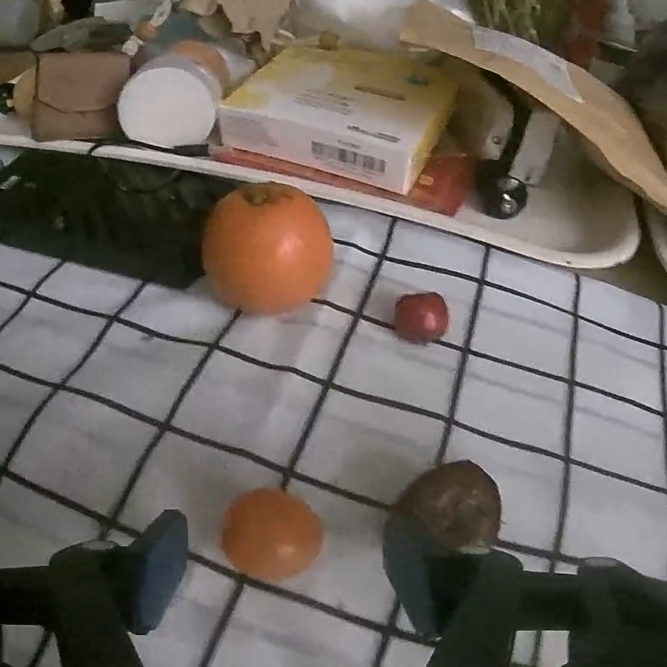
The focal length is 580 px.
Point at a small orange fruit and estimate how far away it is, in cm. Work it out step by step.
Position in the image: (274, 534)
Edge pixels: (222, 534), (322, 534)
Size in pixels = 322 - 222 = 100 px
Actual size ~ 2.8 cm
Depth = focal length * actual size / size in pixels = 580 * 2.8 / 100 = 16.2 cm
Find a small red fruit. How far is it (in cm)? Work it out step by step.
Position in the image: (420, 321)
Edge pixels: (394, 318), (448, 318)
Size in pixels = 448 - 394 = 54 px
Actual size ~ 2.1 cm
Depth = focal length * actual size / size in pixels = 580 * 2.1 / 54 = 22.6 cm
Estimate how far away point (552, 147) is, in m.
0.279
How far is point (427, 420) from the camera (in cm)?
20.3
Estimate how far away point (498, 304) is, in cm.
23.9
